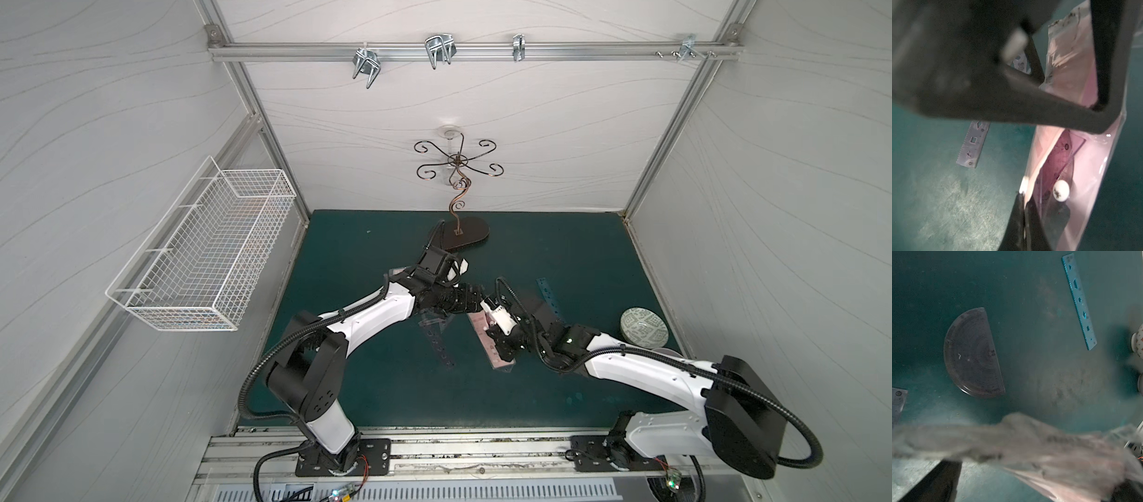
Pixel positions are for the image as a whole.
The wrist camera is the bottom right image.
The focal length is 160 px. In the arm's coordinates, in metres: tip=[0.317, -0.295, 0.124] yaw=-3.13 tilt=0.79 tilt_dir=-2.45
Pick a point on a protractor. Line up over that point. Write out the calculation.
Protractor: at (972, 354)
Spot straight below the gripper: (971, 418)
Error right in the image ≈ 0.001 m
Error up in the image ≈ 0.066 m
Image right, in the arm's axes = (cos(yaw), sin(yaw)) = (cos(-3.13), sin(-3.13)) = (-1.000, -0.012)
Image up, in the arm's axes = (-sin(yaw), cos(yaw)) = (0.012, -1.000)
Move = error right * image right + error up * image up = 0.001 * (-1.000, -0.012) + 0.066 * (0.012, -1.000) = (0.000, -0.066) m
New position = tip + move = (0.317, -0.295) + (0.000, -0.066) = (0.317, -0.361) m
Length of the move = sqrt(0.000^2 + (-0.066)^2) = 0.066 m
Lined up already (within 0.02 m)? 0.066 >= 0.02, so no
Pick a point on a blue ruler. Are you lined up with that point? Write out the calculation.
Blue ruler: at (1079, 301)
Spot straight below the gripper: (971, 418)
Error right in the image ≈ 0.186 m
Error up in the image ≈ 0.163 m
Image right, in the arm's axes = (cos(yaw), sin(yaw)) = (cos(-3.13), sin(-3.13)) = (-1.000, -0.012)
Image up, in the arm's axes = (-sin(yaw), cos(yaw)) = (0.012, -1.000)
Move = error right * image right + error up * image up = 0.186 * (-1.000, -0.012) + 0.163 * (0.012, -1.000) = (-0.184, -0.165) m
New position = tip + move = (0.317, -0.295) + (-0.184, -0.165) = (0.133, -0.460) m
Length of the move = sqrt((-0.184)^2 + (-0.165)^2) = 0.247 m
Lined up (within 0.02 m)? 0.247 >= 0.02, so no
